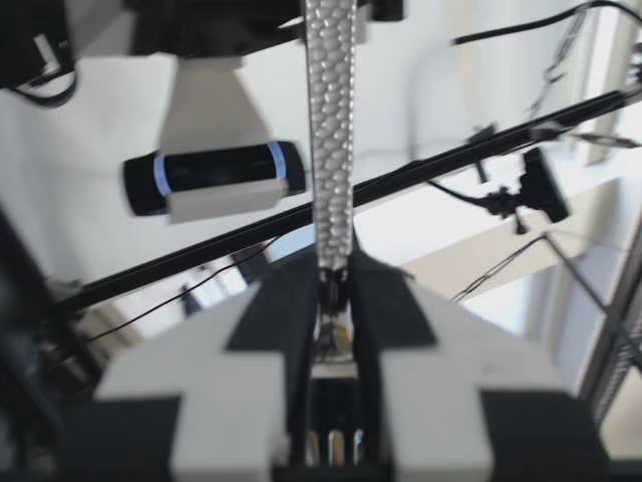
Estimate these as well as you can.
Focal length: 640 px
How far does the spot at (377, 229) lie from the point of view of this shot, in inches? 85.0 inches
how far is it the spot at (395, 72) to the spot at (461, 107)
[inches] 4.4 inches
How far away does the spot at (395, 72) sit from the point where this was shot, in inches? 32.6 inches
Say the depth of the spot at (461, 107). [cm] 87.5 centimeters
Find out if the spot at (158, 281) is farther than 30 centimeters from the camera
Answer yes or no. yes
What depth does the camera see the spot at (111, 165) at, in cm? 83.9 centimeters
